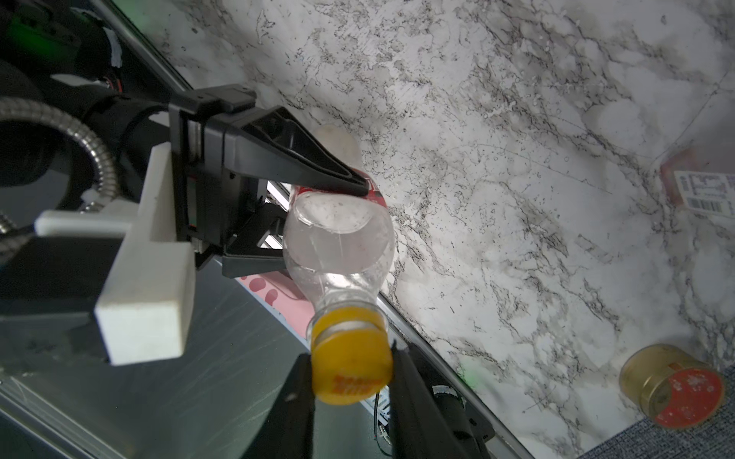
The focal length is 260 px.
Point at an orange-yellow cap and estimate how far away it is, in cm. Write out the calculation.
Pixel: (350, 357)
Endpoints: (311, 356), (391, 353)
Size in pixels = sqrt((391 - 311)**2 + (356 - 353)**2) = 80 px
True size ~ 2.6 cm
Distance = focal length * true size / size in pixels = 260 * 2.6 / 80 = 8.4 cm
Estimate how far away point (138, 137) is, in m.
0.138
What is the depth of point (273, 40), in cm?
27.6
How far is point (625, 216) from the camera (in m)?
0.318
